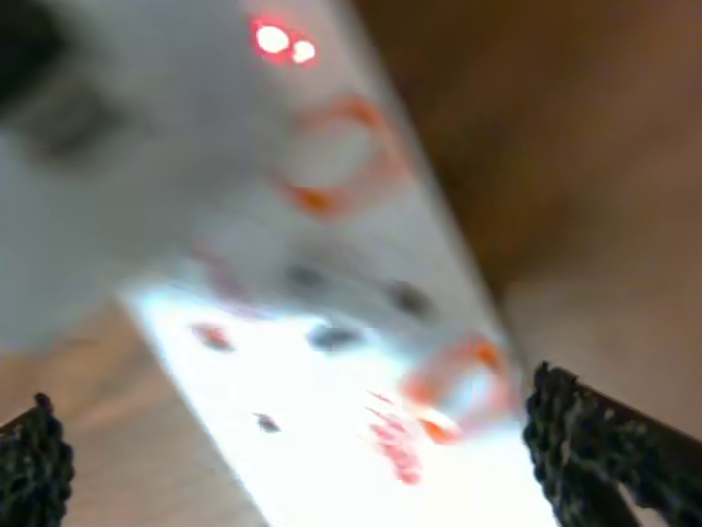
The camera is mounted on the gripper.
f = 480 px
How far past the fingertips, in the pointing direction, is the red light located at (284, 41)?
2.1 cm

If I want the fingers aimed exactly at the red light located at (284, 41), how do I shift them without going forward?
0.1 cm right / 7.2 cm up

